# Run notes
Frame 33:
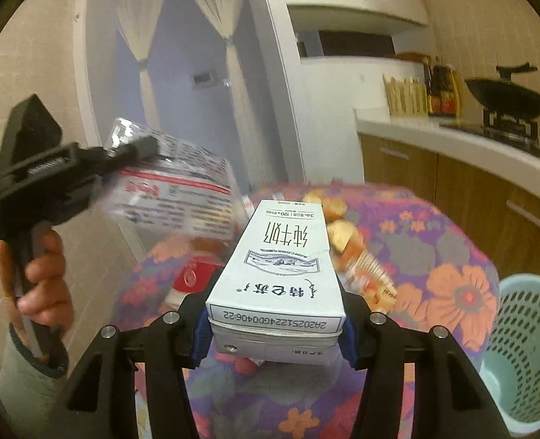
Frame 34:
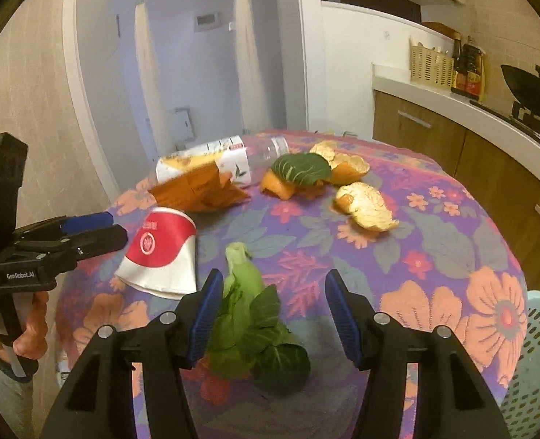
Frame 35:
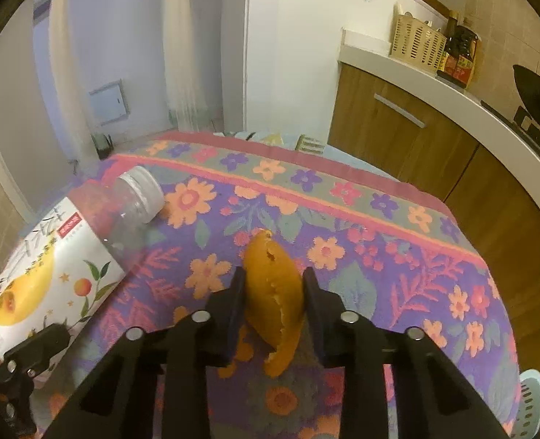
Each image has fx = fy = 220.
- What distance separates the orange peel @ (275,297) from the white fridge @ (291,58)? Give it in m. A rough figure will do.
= 0.51
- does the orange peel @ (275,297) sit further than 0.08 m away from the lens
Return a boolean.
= true
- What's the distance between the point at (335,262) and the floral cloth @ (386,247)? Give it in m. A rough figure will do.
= 0.05
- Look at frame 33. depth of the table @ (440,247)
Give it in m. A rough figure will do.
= 0.23
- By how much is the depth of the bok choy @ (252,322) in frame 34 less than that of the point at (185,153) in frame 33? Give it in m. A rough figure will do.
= 0.06
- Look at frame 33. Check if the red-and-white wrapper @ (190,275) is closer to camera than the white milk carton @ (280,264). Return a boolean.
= false
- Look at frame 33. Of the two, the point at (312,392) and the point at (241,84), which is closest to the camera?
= point at (312,392)
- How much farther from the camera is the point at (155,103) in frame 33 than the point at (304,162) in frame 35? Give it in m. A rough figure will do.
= 0.72
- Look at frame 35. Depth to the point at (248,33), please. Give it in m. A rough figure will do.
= 0.34
